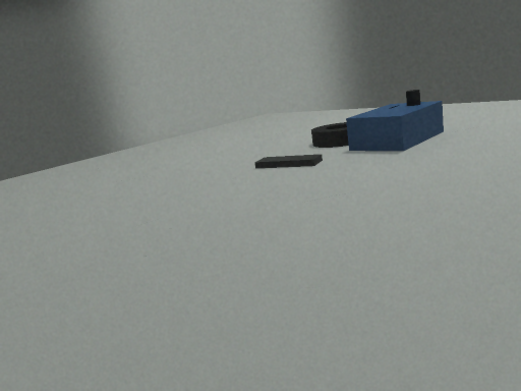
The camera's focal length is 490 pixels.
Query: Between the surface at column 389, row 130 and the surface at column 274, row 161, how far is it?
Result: 12cm
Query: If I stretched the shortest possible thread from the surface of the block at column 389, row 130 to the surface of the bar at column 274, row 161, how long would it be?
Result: 5cm
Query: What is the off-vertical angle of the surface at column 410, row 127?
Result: 0°
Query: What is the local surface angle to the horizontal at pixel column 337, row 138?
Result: 90°
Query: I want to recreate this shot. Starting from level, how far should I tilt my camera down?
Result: 15°
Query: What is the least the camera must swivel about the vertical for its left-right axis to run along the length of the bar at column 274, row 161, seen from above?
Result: 26°
